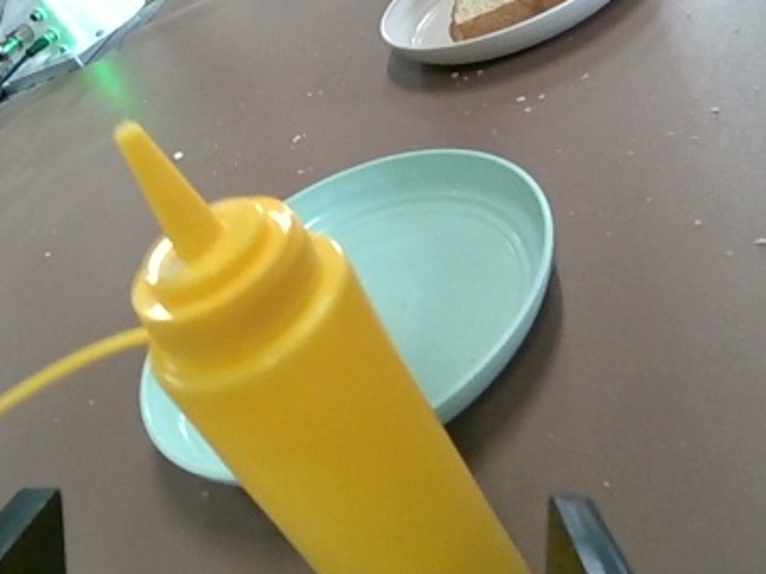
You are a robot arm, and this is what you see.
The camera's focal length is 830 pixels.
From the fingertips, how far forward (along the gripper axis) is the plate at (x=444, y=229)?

23.5 centimeters.

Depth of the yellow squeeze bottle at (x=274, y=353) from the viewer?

15.8 centimeters.

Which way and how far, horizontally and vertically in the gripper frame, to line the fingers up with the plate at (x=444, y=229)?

Right by 4.9 centimeters, up by 2.5 centimeters.

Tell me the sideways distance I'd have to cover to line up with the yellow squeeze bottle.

Left by 0.7 centimeters.

